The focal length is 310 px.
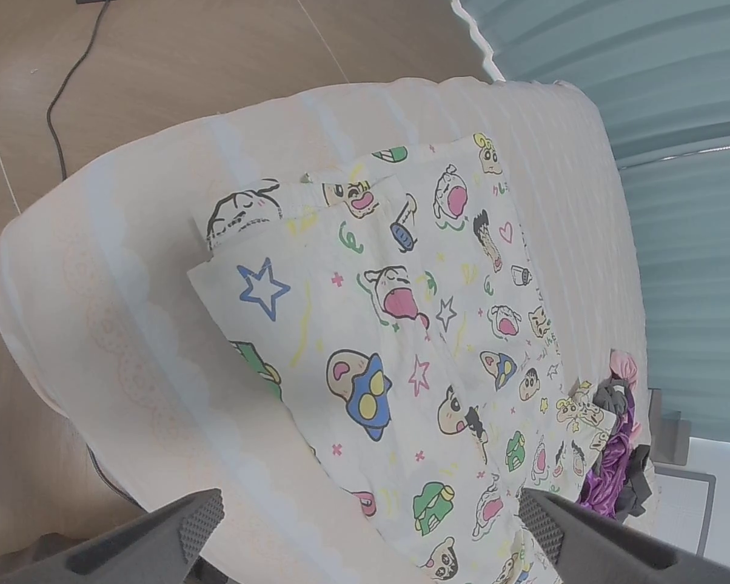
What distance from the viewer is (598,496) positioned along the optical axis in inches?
16.63

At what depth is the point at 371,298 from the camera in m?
0.193

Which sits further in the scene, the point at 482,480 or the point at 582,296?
the point at 582,296

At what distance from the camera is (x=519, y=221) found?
0.362 m

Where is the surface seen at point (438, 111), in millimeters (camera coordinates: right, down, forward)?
(73, -186, 300)

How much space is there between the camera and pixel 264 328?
154mm

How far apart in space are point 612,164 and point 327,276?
1.204 meters

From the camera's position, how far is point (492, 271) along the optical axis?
29.4 centimetres

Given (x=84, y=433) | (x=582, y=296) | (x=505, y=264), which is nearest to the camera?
(x=84, y=433)

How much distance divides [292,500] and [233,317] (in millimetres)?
106

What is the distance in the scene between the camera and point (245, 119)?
7.40 inches

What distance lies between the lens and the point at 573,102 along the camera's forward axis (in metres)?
0.709

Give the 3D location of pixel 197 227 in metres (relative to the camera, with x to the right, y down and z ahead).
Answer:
(-0.084, -0.035, 0.150)

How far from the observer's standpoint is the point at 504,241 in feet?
1.063

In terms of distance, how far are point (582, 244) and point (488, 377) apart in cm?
42.9

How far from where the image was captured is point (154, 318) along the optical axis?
0.131 meters

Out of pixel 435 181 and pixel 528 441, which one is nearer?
pixel 435 181

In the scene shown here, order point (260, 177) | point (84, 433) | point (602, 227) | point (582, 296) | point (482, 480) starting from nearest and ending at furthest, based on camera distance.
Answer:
1. point (84, 433)
2. point (260, 177)
3. point (482, 480)
4. point (582, 296)
5. point (602, 227)

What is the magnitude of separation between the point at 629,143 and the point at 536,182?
4.048 ft

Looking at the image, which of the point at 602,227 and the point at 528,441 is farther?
the point at 602,227

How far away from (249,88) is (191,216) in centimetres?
65.9

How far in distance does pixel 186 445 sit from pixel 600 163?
1084 millimetres

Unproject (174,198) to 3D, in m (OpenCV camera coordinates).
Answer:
(-0.097, -0.051, 0.148)
